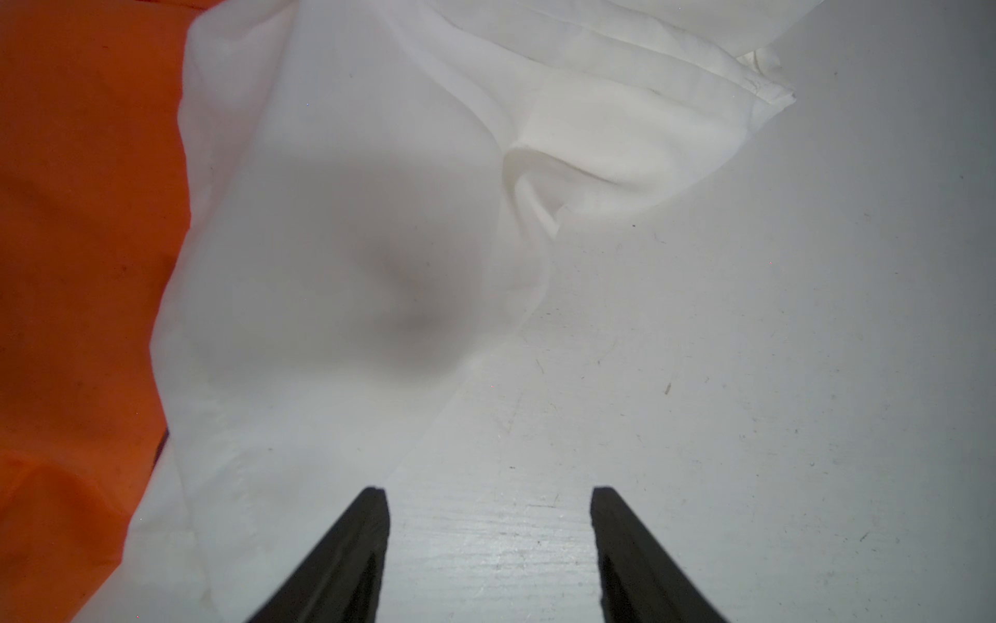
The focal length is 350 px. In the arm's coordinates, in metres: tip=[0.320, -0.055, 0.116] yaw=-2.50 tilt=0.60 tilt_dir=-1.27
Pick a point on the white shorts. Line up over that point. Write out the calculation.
White shorts: pixel (350, 216)
Where the gripper would land: (452, 420)
Offset right in the picture ≈ -0.048 m
Offset up in the picture ≈ 0.088 m
Picture right, in the arm's axes = (cos(yaw), sin(yaw)) = (cos(-2.50), sin(-2.50)) = (-0.801, -0.598)
Picture up, in the arm's axes = (-sin(yaw), cos(yaw)) = (0.598, -0.801)
Move = offset right × picture right + offset up × picture up = -0.048 × (-0.801, -0.598) + 0.088 × (0.598, -0.801) = (0.091, -0.042) m
Goal = tip + move = (0.320, -0.055) + (0.091, -0.042) = (0.411, -0.097) m
Length of the move = √(0.091² + (-0.042)²) = 0.100 m
Lined up to begin with (within 0.02 m)? 0.100 ≥ 0.02, so no
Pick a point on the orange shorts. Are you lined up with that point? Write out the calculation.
Orange shorts: pixel (81, 216)
Where the gripper would land: (452, 420)
Offset right in the picture ≈ -0.161 m
Offset up in the picture ≈ 0.092 m
Picture right, in the arm's axes = (cos(yaw), sin(yaw)) = (cos(-2.50), sin(-2.50)) = (-0.801, -0.598)
Picture up, in the arm's axes = (-sin(yaw), cos(yaw)) = (0.598, -0.801)
Move = offset right × picture right + offset up × picture up = -0.161 × (-0.801, -0.598) + 0.092 × (0.598, -0.801) = (0.184, 0.023) m
Goal = tip + move = (0.320, -0.055) + (0.184, 0.023) = (0.504, -0.032) m
Length of the move = √(0.184² + 0.023²) = 0.185 m
Lined up (within 0.02 m)? 0.185 ≥ 0.02, so no
